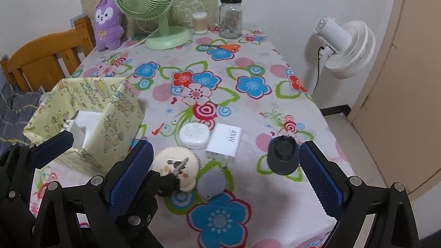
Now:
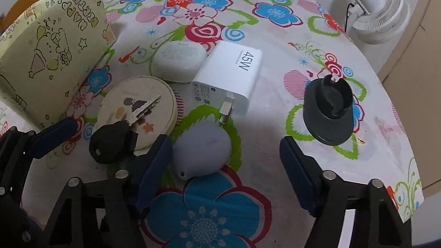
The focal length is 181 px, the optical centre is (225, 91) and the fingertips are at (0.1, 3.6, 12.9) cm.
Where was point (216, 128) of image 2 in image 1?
[220, 172]
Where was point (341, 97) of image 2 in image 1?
[290, 147]
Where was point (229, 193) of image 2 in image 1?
[230, 202]
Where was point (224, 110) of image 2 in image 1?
[223, 164]
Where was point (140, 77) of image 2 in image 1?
[173, 147]
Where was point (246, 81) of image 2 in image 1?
[233, 148]
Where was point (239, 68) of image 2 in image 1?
[229, 140]
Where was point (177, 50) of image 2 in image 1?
[193, 130]
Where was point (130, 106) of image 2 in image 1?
[172, 164]
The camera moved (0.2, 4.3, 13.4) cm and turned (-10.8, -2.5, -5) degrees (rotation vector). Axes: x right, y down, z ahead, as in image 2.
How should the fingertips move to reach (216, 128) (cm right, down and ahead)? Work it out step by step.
Same point in image 1: (220, 172)
Lens distortion: small
With the camera's turn undone = (220, 172) rotated by (10.8, 2.5, 5) degrees = (223, 133)
Shift in x = 223 - 216 = 7 px, too small to triangulate
Depth ≈ 12.6 cm
Right of the camera = (x - centre x) · depth / focal length = (216 - 225) · 12.6 / 181 = -0.6 cm
Down from the camera = (y - centre y) · depth / focal length = (128 - 91) · 12.6 / 181 = 2.6 cm
Offset = (right, down, depth) - fingertips = (-0.6, 2.6, 12.6) - (0.1, 3.6, 12.9) = (-0.7, -1.0, -0.3) cm
If I closed now, would that point be between the fingertips? maybe
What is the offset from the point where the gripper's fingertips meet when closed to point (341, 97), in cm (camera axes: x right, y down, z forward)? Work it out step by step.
Same point in image 1: (290, 147)
Lens distortion: too large to triangulate
Depth ≈ 14.5 cm
Right of the camera ≈ 10.9 cm
Down from the camera ≈ 0.6 cm
Offset = (right, down, depth) - fingertips = (10.9, 0.6, 14.5) - (0.1, 3.6, 12.9) = (10.8, -3.0, 1.6) cm
If I closed now, would that point be between the fingertips? no
